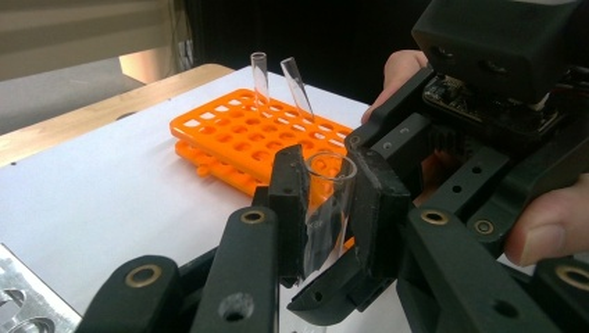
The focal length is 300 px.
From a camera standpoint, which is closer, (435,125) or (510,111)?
(510,111)

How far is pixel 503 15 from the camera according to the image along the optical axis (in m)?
0.086

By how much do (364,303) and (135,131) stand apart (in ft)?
1.187

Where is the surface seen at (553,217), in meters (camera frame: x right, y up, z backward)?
(0.083, -0.016, -0.095)

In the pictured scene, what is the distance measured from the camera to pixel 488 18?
0.088 metres

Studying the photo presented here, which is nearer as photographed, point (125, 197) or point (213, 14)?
point (125, 197)

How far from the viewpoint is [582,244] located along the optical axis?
9.8 cm

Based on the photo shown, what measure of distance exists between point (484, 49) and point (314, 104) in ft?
1.274

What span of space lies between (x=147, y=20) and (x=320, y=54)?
0.980 meters

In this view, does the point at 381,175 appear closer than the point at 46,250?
Yes

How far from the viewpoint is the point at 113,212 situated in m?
0.271

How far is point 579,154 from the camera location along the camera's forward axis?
99 mm

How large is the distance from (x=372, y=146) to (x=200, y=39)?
1407 millimetres

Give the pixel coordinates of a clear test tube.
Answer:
(327, 208)

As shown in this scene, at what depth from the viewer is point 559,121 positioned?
0.329 ft

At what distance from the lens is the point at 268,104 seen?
0.356 meters

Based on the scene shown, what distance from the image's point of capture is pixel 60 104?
1684 millimetres

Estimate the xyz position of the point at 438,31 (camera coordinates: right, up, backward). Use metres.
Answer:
(0.047, 0.045, -0.099)
